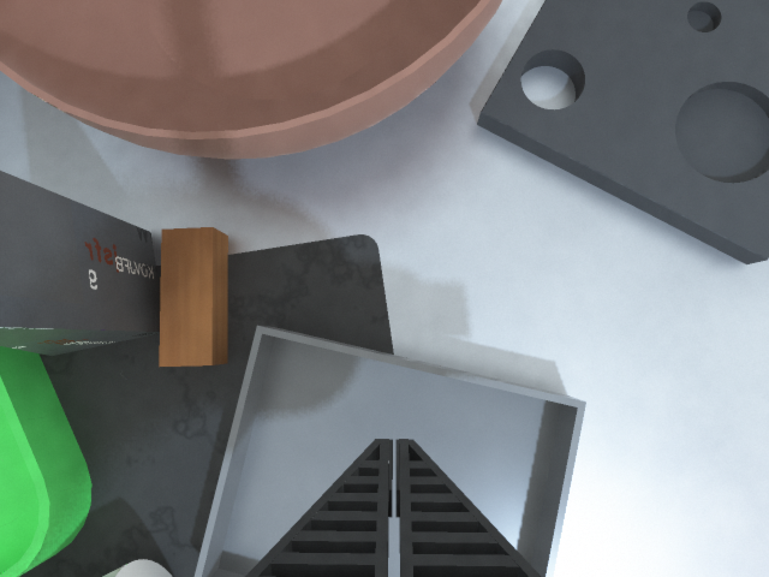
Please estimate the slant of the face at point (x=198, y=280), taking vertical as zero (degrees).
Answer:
90
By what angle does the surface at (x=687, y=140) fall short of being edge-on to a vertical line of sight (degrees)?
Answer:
90
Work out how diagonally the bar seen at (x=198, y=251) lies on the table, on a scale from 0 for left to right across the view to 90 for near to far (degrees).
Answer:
88
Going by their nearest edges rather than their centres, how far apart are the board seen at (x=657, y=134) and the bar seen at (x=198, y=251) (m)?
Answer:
0.14
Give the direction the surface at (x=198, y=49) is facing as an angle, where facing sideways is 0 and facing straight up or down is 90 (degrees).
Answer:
90
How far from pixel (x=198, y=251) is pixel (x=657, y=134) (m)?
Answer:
0.22
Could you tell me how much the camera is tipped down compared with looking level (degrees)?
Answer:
83
